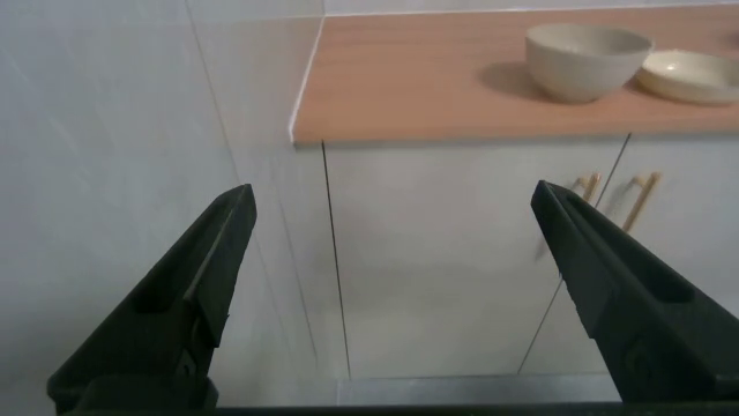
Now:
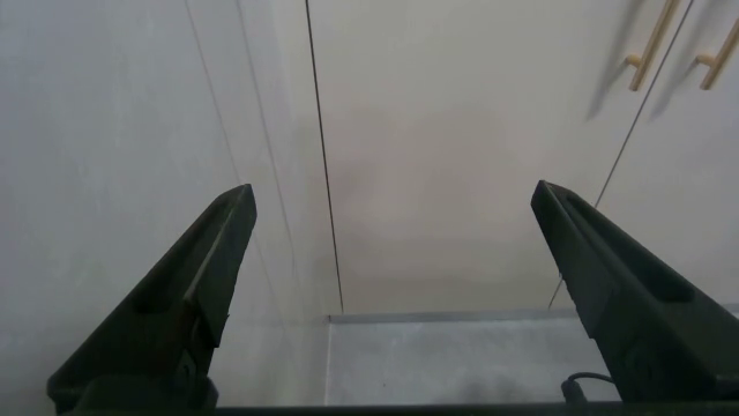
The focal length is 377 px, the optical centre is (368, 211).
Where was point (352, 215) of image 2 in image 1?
[360, 316]
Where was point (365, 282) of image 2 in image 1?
[370, 354]
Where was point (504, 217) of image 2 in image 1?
[476, 317]
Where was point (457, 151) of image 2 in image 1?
[438, 281]
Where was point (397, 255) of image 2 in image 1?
[395, 339]
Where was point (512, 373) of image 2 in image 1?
out of view
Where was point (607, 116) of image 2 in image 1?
[550, 261]
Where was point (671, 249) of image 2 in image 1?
hidden
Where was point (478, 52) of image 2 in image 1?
[450, 229]
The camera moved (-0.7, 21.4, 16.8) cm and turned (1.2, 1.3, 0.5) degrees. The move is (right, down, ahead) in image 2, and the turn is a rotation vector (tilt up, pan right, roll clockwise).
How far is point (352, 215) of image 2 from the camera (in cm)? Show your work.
In image 1: (360, 316)
Lens distortion: small
Corrected for the turn = (360, 316) rotated by (-1.2, -1.3, -0.5) degrees = (352, 325)
Parallax in y = 325 - 215 = 110 px
Pixels from centre = 325 - 211 = 114 px
Depth = (focal length × move down - pixels from centre × move ahead) / parallax = (377 × 21.4 - 114 × 16.8) / 110 = (8067.8 - 1915.2) / 110 = 6152.6 / 110 = 55.9 cm
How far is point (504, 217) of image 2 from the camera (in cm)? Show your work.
In image 1: (476, 317)
Lens distortion: small
Corrected for the turn = (476, 317) rotated by (-1.2, -1.3, -0.5) degrees = (468, 324)
Parallax in y = 324 - 217 = 107 px
Pixels from centre = 324 - 211 = 113 px
Depth = (focal length × move down - pixels from centre × move ahead) / parallax = (377 × 21.4 - 113 × 16.8) / 107 = (8067.8 - 1898.4) / 107 = 6169.4 / 107 = 57.7 cm
